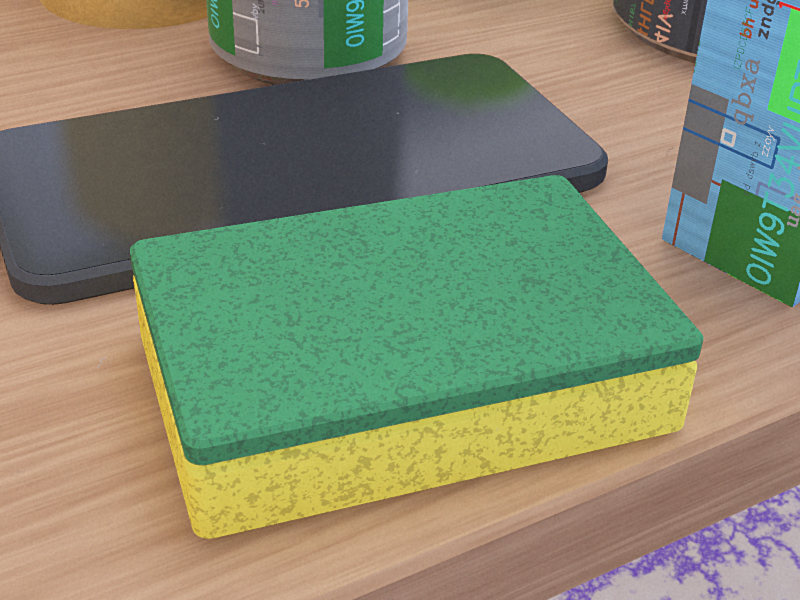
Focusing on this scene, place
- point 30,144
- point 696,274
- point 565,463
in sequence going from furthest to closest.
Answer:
point 30,144
point 696,274
point 565,463

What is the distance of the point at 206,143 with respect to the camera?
317mm

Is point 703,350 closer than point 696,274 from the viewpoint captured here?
Yes

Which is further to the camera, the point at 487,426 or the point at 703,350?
the point at 703,350

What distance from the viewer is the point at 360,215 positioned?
0.846ft

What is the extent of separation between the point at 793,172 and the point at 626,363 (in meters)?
0.07

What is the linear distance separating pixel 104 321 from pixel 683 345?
12.8cm

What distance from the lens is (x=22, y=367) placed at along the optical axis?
0.829 ft

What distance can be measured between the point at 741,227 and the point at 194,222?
0.13m

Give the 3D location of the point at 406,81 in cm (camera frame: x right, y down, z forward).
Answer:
(0.2, -6.5, 35.0)

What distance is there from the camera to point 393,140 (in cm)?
32.1

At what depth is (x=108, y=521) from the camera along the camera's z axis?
218 millimetres

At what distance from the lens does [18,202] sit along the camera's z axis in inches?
11.42

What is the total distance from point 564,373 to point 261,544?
6.4cm

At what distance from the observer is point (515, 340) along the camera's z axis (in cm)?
22.4

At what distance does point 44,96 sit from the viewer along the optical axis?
1.159 ft

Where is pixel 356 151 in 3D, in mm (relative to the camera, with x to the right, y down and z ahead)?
(-12, -40, 315)

